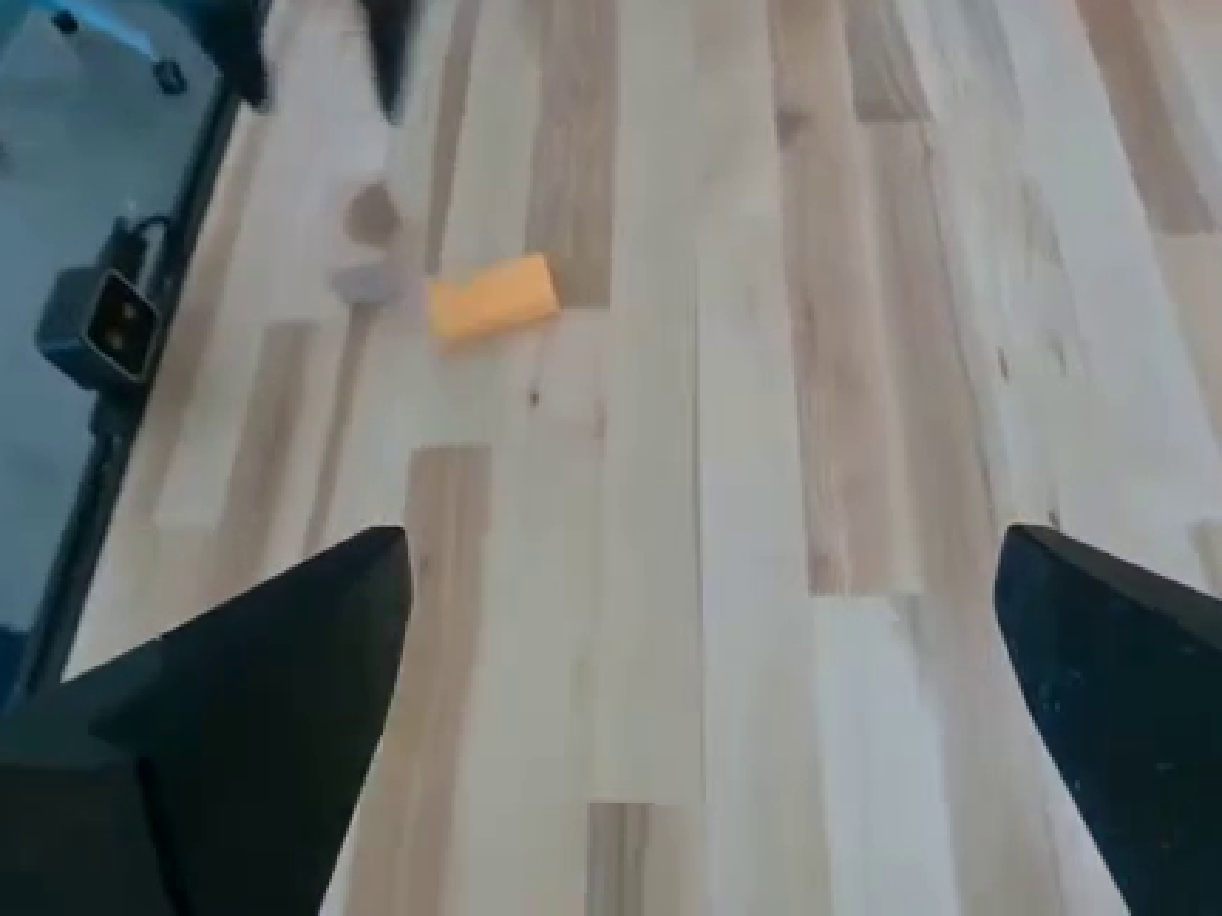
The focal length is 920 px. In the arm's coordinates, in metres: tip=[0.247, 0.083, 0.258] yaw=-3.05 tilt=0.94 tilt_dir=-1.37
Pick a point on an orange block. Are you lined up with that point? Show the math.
Orange block: at (486, 304)
Where the gripper would land if lowered vertically: (755, 855)
Error right in the image ≈ -0.109 m
Error up in the image ≈ 0.242 m
Image right, in the arm's axes = (cos(yaw), sin(yaw)) = (cos(-3.05), sin(-3.05)) = (-0.996, -0.091)
Image up, in the arm's axes = (-sin(yaw), cos(yaw)) = (0.091, -0.996)
Move = error right × image right + error up × image up = -0.109 × (-0.996, -0.091) + 0.242 × (0.091, -0.996) = (0.131, -0.231) m
Target = tip + move = (0.247, 0.083) + (0.131, -0.231) = (0.378, -0.148) m
Distance to move = √(0.131² + (-0.231)²) = 0.266 m
Lined up (within 0.02 m)? 0.266 ≥ 0.02, so no
